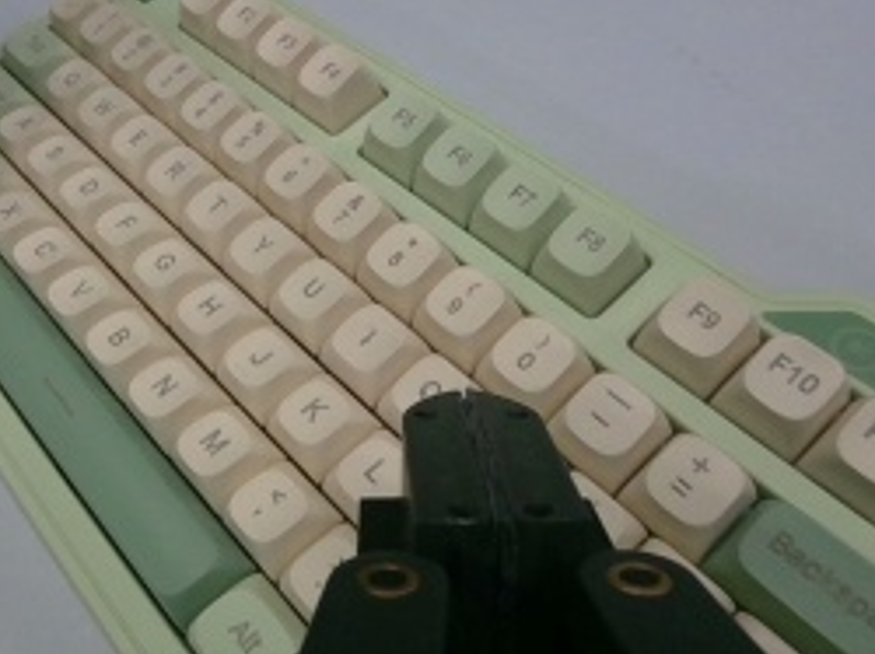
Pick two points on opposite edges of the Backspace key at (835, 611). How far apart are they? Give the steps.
Real size: about 1.7 cm
Endpoints: (805, 652), (869, 565)
Size in pixels = sqrt((869 - 805)^2 + (652 - 565)^2) = 108 px
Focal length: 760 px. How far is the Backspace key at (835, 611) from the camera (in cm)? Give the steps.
Depth = focal length * real size / size in pixels = 760 * 1.7 / 108 = 12.0 cm
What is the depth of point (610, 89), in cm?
23.4
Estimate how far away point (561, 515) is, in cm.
7.5
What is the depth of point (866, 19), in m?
0.24
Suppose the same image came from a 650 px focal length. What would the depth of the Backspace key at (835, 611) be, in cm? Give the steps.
Depth = focal length * real size / size in pixels = 650 * 1.7 / 108 = 10.2 cm
